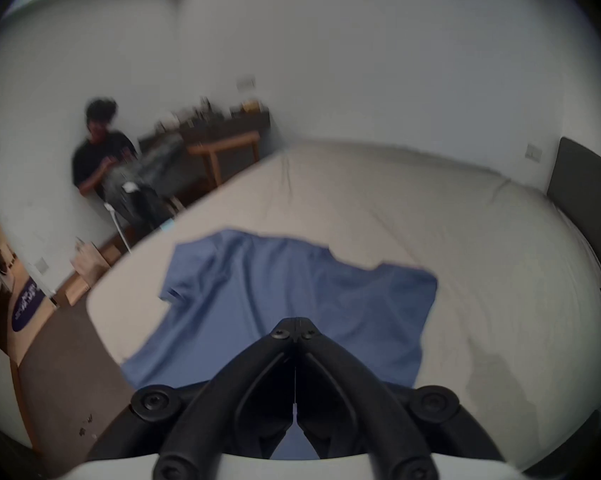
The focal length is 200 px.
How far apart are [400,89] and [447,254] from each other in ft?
3.611

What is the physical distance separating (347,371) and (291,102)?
59.95 inches

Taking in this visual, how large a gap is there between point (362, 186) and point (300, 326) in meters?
0.642

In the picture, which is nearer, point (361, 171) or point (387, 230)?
point (387, 230)

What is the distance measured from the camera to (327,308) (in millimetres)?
308

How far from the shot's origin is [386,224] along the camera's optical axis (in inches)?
19.09

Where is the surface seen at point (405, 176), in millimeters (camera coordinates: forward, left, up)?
(736, -441, 262)

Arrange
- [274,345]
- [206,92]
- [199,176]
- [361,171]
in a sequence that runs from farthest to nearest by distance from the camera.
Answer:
[199,176] > [206,92] > [361,171] > [274,345]

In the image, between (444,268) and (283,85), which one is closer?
(444,268)

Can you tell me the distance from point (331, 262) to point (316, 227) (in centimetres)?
12.7

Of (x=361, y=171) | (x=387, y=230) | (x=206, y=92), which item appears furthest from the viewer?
(x=206, y=92)

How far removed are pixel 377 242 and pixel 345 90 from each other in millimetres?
1127

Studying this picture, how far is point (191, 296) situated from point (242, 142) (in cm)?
89.2

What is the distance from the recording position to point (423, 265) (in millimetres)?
369

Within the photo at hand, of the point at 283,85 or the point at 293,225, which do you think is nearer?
the point at 293,225

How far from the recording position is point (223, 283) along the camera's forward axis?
35.3cm

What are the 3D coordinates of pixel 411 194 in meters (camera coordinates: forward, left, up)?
(0.611, -0.382, 0.153)

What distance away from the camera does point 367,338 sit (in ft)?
0.866

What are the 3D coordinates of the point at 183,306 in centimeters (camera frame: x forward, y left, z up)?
(30.6, 20.7, -12.1)

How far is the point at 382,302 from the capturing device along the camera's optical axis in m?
0.306

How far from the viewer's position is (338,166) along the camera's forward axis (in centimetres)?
82.1

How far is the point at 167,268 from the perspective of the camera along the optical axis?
38.9 cm

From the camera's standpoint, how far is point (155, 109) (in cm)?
117.1
